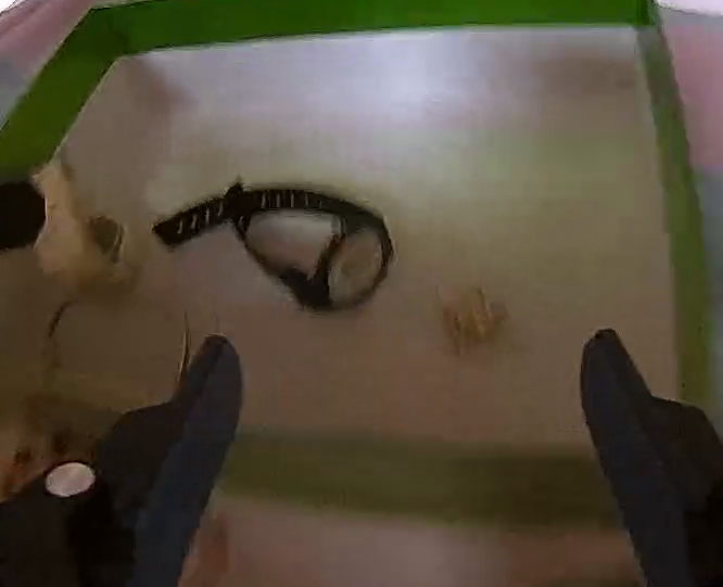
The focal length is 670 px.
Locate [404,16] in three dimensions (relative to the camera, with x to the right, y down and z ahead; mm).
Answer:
(18, -120, 274)

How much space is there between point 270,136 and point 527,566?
0.23 meters

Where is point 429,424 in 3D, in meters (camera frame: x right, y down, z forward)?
(0.022, 0.044, 0.220)

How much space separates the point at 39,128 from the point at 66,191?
0.198ft

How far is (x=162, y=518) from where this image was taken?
8.3cm

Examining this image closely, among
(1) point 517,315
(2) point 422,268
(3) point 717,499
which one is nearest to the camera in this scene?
(3) point 717,499

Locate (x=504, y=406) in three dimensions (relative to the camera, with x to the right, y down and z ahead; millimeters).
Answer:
(46, 38, 217)

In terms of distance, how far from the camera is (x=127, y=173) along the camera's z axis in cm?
32.9

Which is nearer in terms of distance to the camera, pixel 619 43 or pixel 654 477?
pixel 654 477

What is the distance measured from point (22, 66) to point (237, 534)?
0.36m

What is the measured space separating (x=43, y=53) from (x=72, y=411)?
29.2 centimetres

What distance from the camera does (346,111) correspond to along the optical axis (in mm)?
316

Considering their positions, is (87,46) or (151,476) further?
(87,46)

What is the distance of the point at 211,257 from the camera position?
0.28 meters

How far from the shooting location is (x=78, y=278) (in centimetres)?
25.0

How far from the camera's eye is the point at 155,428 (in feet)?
0.31

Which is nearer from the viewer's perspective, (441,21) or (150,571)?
(150,571)

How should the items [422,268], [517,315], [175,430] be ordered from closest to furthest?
[175,430] < [517,315] < [422,268]

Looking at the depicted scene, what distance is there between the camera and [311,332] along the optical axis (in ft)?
0.83

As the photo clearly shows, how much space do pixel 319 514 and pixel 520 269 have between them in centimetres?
11.5

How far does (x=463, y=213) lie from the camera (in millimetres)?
267

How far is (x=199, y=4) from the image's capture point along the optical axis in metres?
0.29

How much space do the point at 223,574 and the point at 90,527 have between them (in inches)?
5.73
